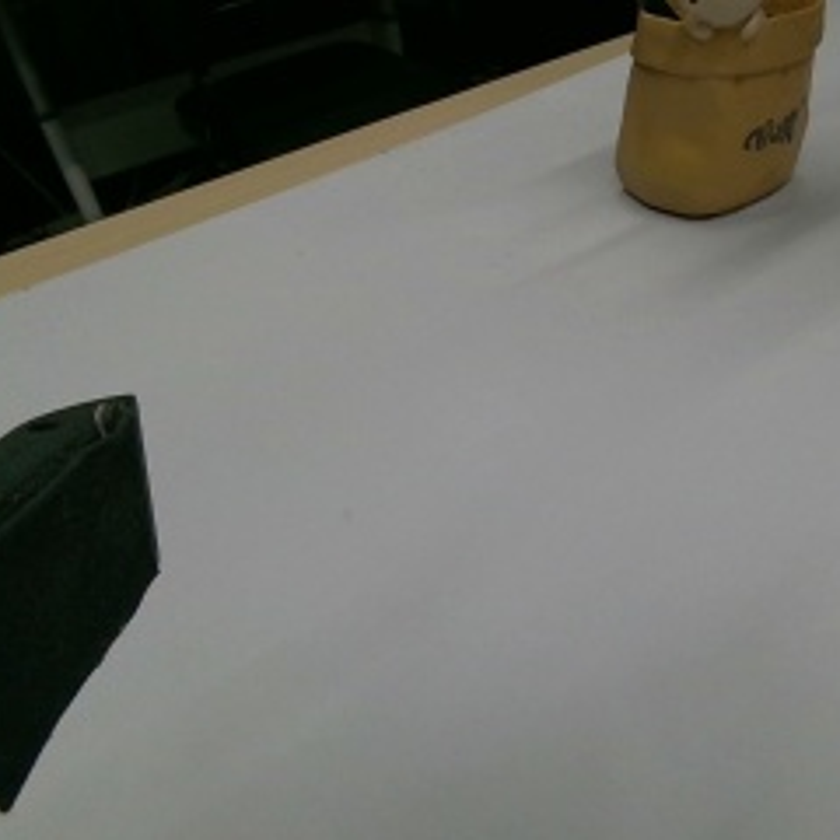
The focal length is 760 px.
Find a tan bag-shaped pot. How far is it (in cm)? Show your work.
Position in the image: (719, 89)
Edges: (629, 90), (806, 116)
Span in the image = √((806 - 629)² + (116 - 90)²) = 179 px
Physical span ≈ 7.6 cm
Depth = focal length × physical span / span in the image = 760 × 7.6 / 179 = 32.3 cm
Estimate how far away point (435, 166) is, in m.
0.411
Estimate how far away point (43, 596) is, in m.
0.070
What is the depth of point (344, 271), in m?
0.336
